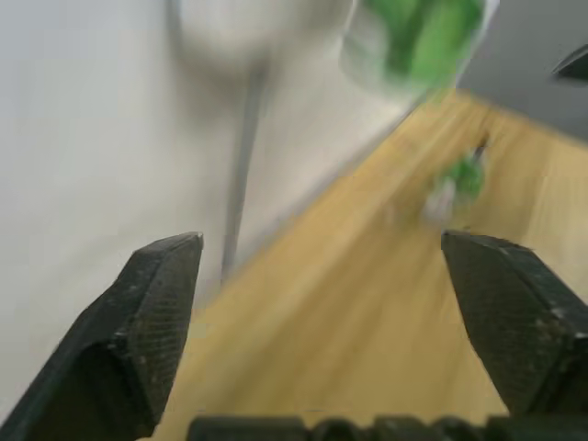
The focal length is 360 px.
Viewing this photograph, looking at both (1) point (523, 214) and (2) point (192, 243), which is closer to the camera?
(2) point (192, 243)

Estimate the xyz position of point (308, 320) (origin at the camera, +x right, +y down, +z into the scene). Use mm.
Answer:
(12, 71, 255)

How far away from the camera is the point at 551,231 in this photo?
0.352 meters

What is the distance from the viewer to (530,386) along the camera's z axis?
0.067 meters

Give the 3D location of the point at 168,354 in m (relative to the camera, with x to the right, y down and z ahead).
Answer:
(-0.025, 0.028, 0.075)

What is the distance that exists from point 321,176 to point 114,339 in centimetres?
30.9

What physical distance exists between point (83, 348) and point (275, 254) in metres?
0.241

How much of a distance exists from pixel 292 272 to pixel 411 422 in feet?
0.756

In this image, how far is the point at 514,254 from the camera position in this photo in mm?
77

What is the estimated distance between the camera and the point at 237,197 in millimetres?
247

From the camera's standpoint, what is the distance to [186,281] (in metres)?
0.089

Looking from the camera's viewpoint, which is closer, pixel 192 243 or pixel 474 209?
pixel 192 243

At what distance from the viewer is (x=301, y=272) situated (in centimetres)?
28.5

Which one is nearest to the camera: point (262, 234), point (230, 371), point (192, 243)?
point (192, 243)

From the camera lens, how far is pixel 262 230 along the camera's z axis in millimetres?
305

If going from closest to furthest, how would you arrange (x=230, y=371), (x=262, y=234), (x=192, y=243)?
1. (x=192, y=243)
2. (x=230, y=371)
3. (x=262, y=234)

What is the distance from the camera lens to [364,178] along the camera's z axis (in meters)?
0.387

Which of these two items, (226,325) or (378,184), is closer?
(226,325)

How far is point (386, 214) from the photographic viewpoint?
34.2cm

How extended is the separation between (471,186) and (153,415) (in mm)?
369

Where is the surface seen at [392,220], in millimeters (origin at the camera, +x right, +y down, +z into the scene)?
(95, 0, 336)
